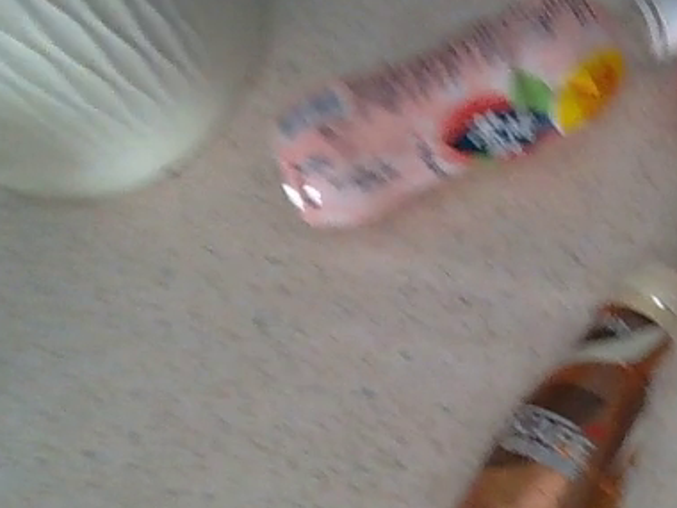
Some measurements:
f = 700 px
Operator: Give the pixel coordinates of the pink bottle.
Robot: (x=444, y=114)
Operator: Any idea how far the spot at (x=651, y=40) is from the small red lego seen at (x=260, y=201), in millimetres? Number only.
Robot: not found
